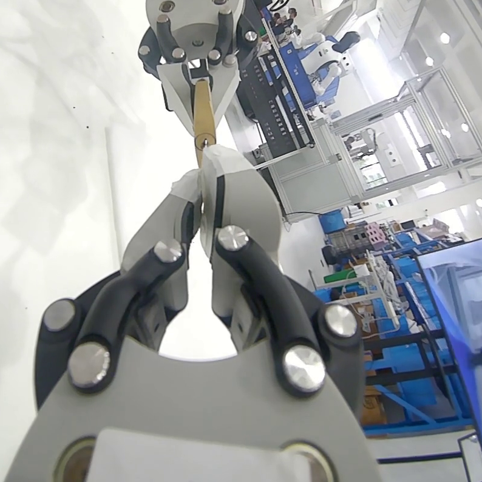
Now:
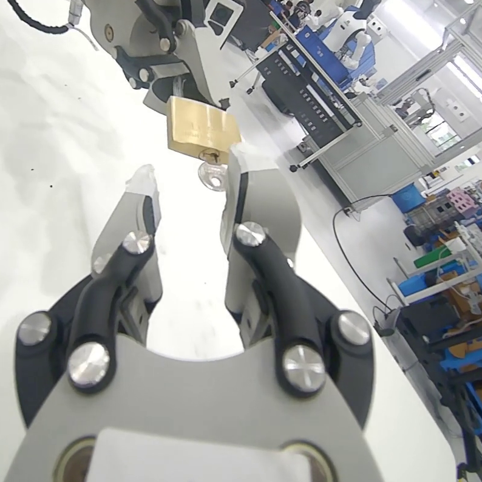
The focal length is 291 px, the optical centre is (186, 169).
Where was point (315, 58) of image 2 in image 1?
[291, 75]
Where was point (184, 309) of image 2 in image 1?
hidden
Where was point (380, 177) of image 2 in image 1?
[316, 197]
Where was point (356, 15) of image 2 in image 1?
[334, 46]
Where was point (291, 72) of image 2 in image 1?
[266, 81]
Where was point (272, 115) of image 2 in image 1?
[237, 115]
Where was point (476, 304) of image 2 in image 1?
[368, 323]
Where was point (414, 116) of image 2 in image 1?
[357, 151]
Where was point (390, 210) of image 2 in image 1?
[314, 228]
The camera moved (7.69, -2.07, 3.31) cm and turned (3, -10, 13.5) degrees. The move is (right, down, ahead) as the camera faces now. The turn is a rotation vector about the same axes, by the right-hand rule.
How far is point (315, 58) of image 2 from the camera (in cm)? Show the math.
Same point in image 1: (291, 75)
Lens distortion: small
Corrected for the turn = (291, 75) rotated by (-3, 10, -13.5) degrees = (324, 56)
Parallax in x = 324 − 315 = 9 px, too small to triangulate
Estimated depth ≈ 254.1 cm
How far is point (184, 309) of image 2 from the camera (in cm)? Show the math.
Same point in image 1: hidden, so can't triangulate
Estimated depth ≈ 28.3 cm
